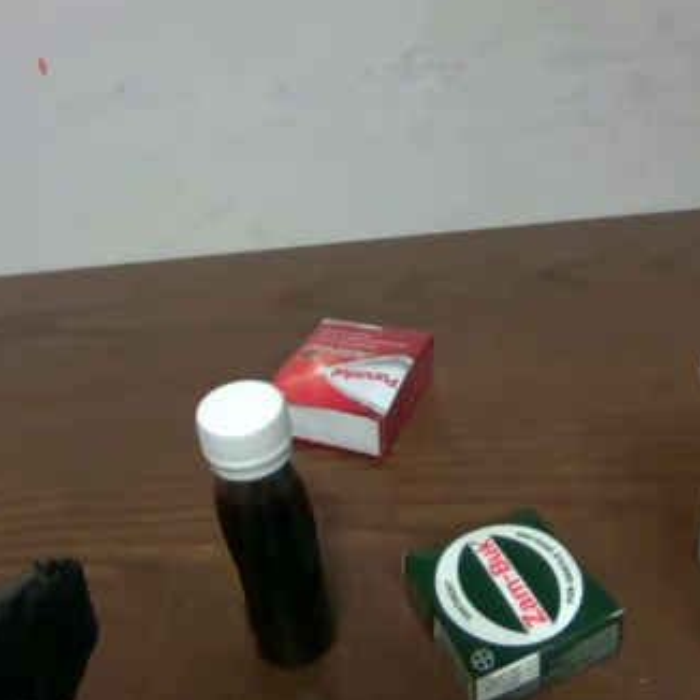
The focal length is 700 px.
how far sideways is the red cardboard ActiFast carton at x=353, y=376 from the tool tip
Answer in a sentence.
The arm's lateral step to align the jaws with the red cardboard ActiFast carton at x=353, y=376 is 2.8 cm left.
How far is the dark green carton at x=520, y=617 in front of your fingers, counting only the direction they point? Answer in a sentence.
For the fingertips to be even with the dark green carton at x=520, y=617, the arm must advance 11.1 cm.
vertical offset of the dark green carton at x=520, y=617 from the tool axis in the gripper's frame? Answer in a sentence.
For the arm to point straight at the dark green carton at x=520, y=617, its up/down shift in the gripper's own frame is 12.7 cm down.
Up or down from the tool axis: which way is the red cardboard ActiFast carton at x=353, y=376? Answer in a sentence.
For pointing at the red cardboard ActiFast carton at x=353, y=376, the required vertical shift in the gripper frame is down.
